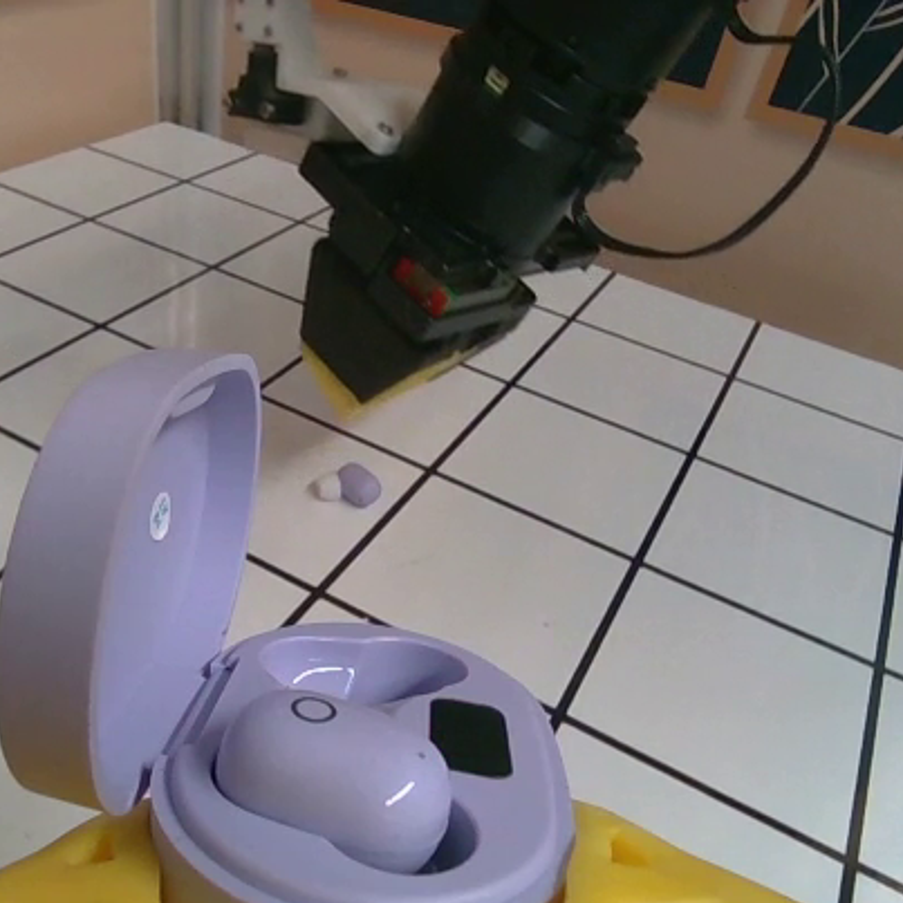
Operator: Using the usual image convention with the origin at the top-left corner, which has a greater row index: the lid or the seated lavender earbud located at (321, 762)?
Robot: The seated lavender earbud.
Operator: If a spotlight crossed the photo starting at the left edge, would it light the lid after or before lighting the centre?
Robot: Before.
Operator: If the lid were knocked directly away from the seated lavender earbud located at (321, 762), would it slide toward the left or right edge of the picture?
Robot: Left.
